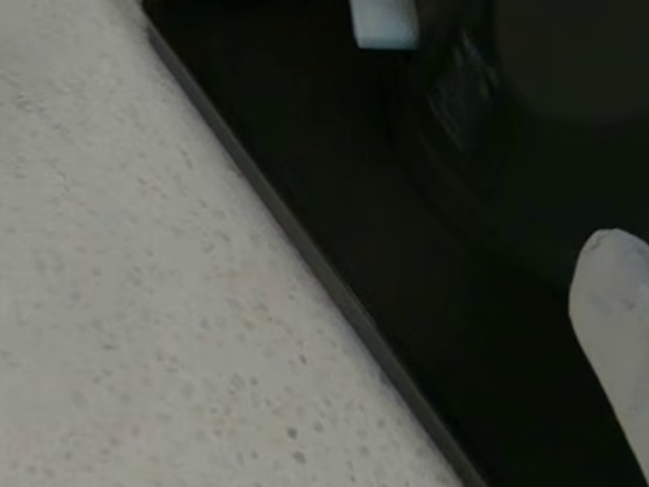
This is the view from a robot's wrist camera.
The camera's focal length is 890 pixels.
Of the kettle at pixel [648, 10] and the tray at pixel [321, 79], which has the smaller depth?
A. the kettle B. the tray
A
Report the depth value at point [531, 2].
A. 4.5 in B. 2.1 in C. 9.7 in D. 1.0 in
C
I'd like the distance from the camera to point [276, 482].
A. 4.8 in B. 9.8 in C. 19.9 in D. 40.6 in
B
